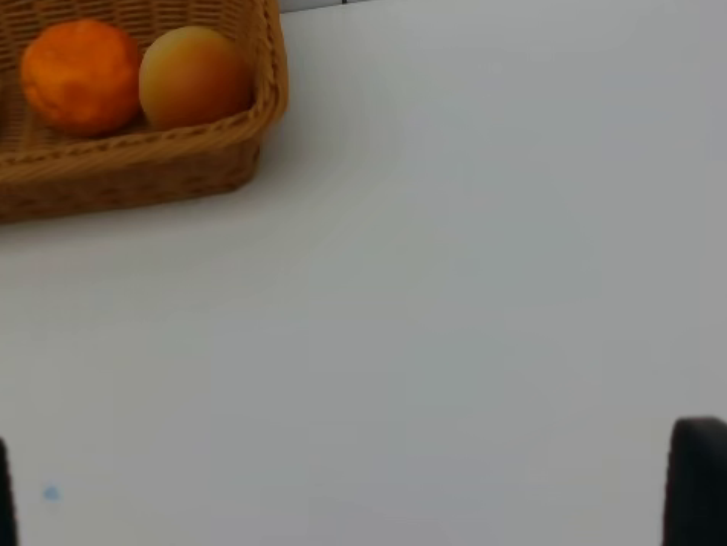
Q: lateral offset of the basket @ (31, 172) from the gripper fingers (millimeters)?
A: From here, 149 millimeters left.
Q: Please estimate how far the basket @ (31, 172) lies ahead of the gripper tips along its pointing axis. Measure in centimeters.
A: Approximately 37 centimeters.
